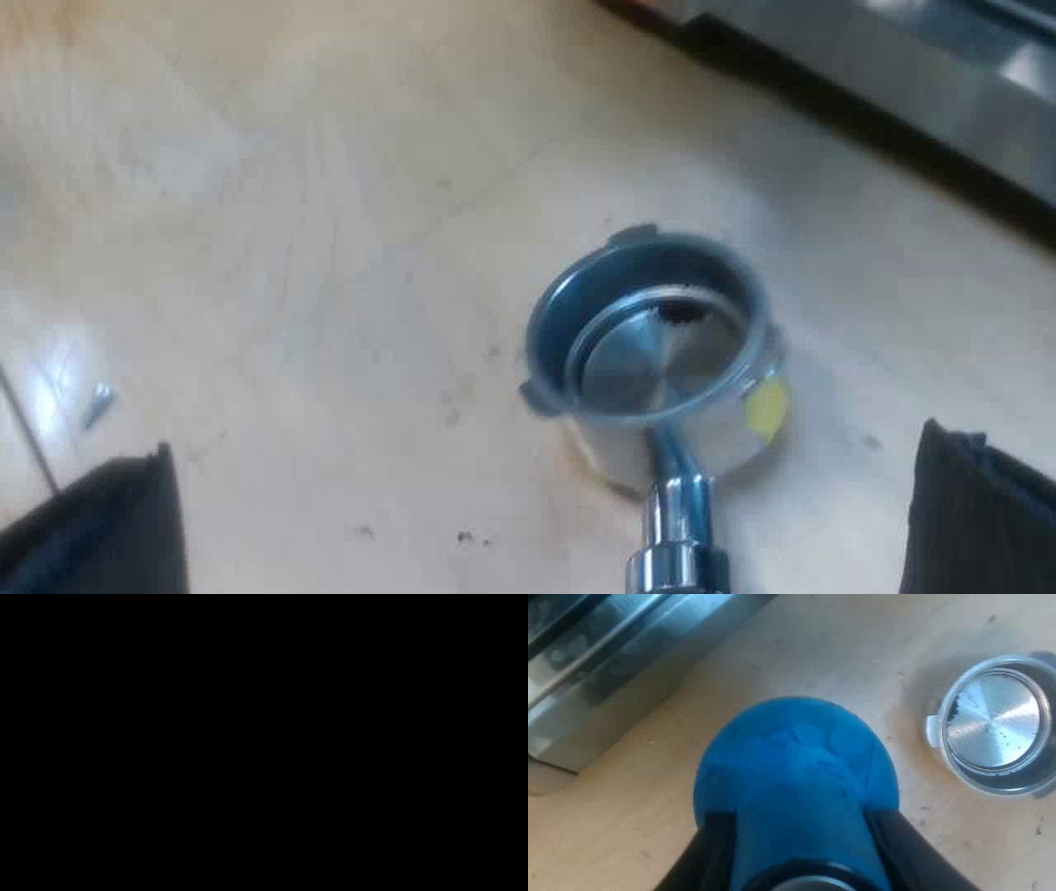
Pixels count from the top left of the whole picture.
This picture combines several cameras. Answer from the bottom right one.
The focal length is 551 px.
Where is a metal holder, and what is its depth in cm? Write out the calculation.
Pixel: (999, 725)
Edge pixels: (992, 658), (992, 793)
Apparent size = 793 - 658 = 135 px
Actual size ≈ 5.8 cm
Distance = focal length * actual size / apparent size = 551 * 5.8 / 135 = 23.7 cm
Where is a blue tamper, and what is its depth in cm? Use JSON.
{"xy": [796, 773], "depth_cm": 10.7}
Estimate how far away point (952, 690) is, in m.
0.240
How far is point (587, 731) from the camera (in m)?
0.214
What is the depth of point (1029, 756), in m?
0.250
